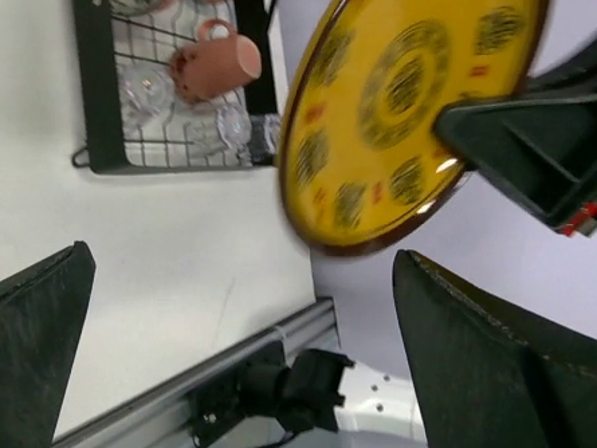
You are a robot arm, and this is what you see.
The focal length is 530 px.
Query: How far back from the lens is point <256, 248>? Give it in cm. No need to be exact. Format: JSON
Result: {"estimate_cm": 75}
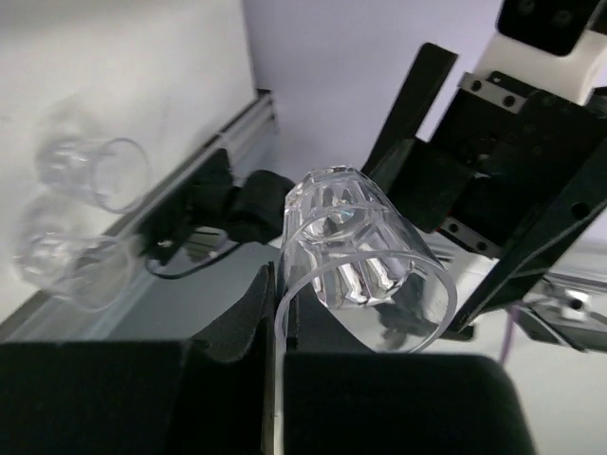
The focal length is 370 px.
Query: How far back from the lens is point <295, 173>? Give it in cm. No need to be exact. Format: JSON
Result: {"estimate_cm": 81}
